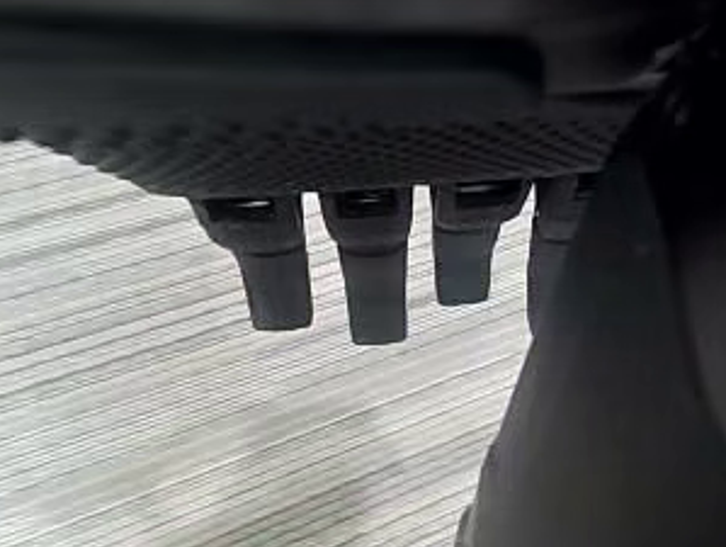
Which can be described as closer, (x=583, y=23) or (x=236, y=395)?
(x=583, y=23)

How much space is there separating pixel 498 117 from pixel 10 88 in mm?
43

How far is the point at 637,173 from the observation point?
6.3 cm

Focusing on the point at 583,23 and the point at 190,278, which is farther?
the point at 190,278

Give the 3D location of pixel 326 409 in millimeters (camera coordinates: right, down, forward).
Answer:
(-27, 107, 588)

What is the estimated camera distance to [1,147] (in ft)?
1.96

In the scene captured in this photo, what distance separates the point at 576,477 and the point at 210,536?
536mm

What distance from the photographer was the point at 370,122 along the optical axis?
7.0cm

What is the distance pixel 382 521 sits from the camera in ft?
1.90

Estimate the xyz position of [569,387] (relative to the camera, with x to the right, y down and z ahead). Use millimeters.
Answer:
(21, 11, 72)

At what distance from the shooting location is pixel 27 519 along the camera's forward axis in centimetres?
54.9

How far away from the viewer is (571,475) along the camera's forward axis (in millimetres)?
71

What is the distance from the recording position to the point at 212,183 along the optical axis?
0.300 ft

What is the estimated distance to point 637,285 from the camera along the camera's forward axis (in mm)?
63

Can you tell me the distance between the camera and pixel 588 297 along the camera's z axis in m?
0.07

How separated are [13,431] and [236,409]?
0.16m

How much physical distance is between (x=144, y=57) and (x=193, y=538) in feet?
1.81

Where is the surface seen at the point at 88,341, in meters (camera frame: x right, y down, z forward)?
(-0.206, 0.050, 0.576)

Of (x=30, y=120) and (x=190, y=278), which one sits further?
(x=190, y=278)

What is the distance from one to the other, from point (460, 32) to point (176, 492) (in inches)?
21.91
